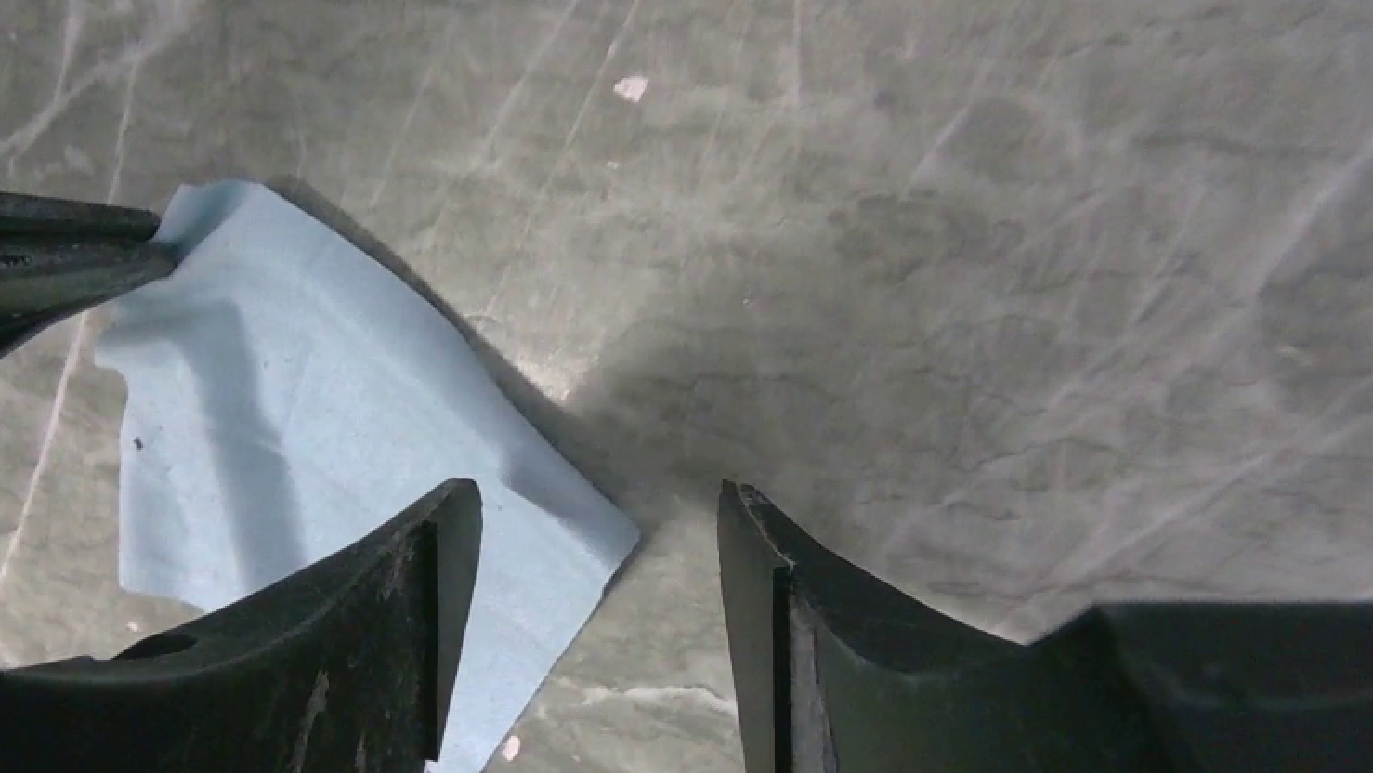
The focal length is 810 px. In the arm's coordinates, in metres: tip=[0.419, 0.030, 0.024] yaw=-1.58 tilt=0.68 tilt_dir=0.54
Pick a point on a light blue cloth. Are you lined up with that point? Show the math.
Light blue cloth: pixel (316, 402)
Spot straight below the gripper: (627, 472)
Offset right in the picture ~ -0.077 m
Offset up in the picture ~ 0.006 m
Picture right, in the arm's axes = (cos(yaw), sin(yaw)) = (cos(-1.58), sin(-1.58)) = (-0.009, -1.000)
Picture up, in the arm's axes = (-sin(yaw), cos(yaw)) = (1.000, -0.009)
Move = offset right * picture right + offset up * picture up = -0.077 * (-0.009, -1.000) + 0.006 * (1.000, -0.009) = (0.007, 0.077) m
Target = tip + move = (0.419, 0.030) + (0.007, 0.077) = (0.426, 0.107) m
Distance to move = sqrt(0.007**2 + 0.077**2) = 0.077 m
Lined up (within 0.02 m)? 0.077 >= 0.02, so no
